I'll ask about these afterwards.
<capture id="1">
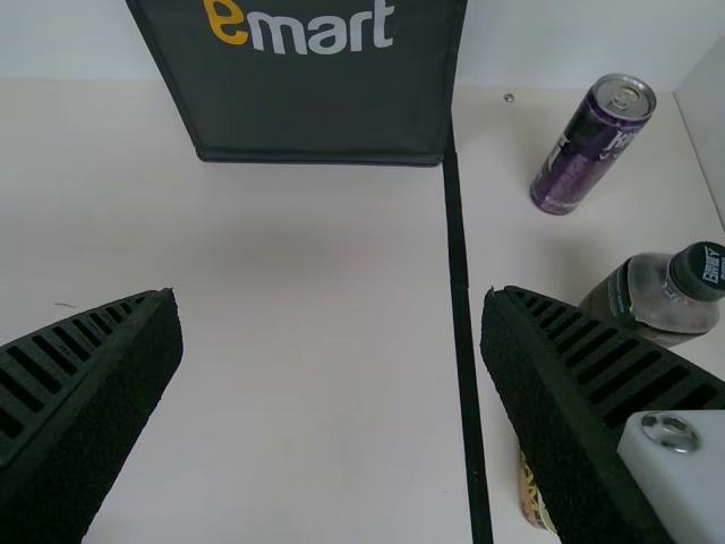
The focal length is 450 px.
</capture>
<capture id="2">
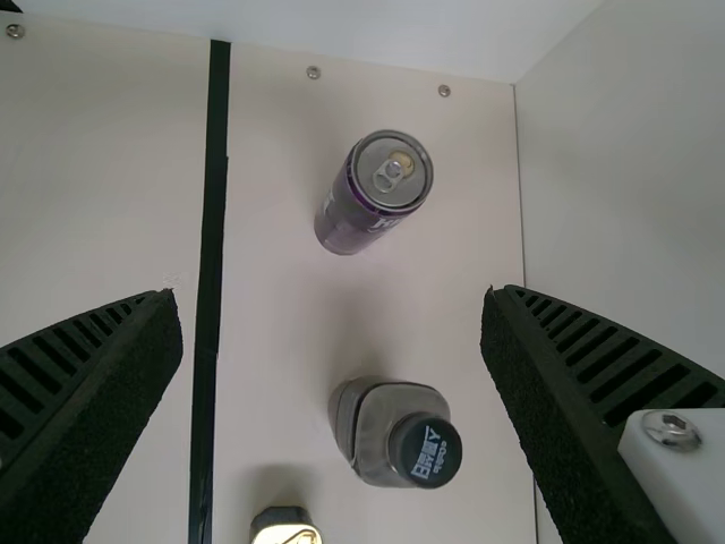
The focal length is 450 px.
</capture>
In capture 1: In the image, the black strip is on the right.
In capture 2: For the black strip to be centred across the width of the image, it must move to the right.
